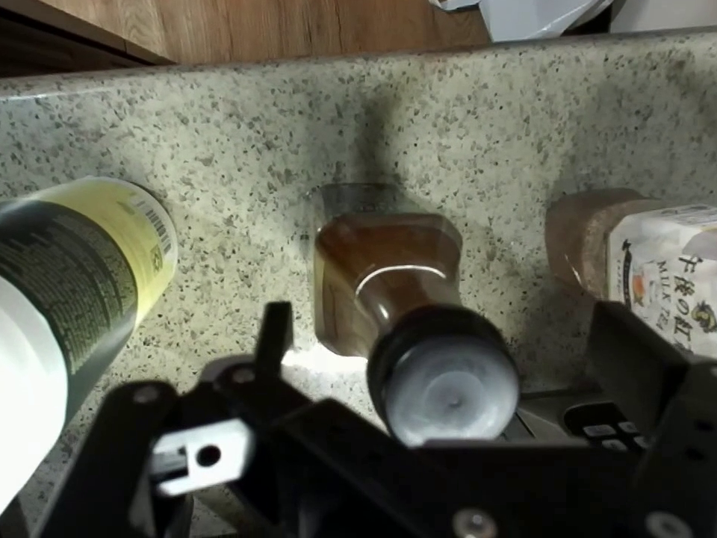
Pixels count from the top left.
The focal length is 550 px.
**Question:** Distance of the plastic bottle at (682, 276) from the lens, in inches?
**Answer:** 9.3 in

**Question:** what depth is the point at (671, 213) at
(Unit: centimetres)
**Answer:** 27.7 cm

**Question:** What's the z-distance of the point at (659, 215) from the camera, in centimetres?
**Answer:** 27.4 cm

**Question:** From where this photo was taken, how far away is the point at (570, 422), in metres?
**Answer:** 0.333 m

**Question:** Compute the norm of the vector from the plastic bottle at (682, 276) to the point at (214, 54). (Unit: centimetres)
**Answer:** 105.5 cm

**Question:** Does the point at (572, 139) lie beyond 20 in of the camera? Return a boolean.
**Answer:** False

